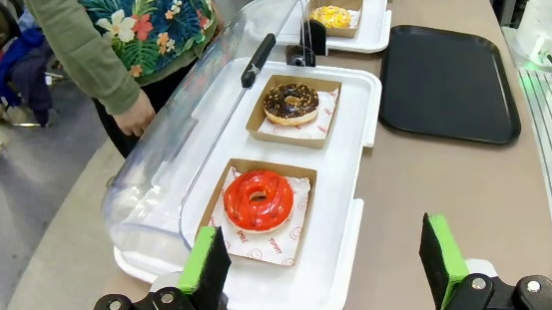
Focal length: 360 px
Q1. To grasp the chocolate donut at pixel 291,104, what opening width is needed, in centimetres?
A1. Roughly 9.1 centimetres.

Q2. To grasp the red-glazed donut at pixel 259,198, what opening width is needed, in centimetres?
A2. Roughly 9.0 centimetres.

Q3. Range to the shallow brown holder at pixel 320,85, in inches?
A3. It's 25.4 inches away.

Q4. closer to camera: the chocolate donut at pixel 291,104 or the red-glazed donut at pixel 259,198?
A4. It's the red-glazed donut.

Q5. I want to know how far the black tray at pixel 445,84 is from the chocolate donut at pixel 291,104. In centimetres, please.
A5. Around 30.4 centimetres.

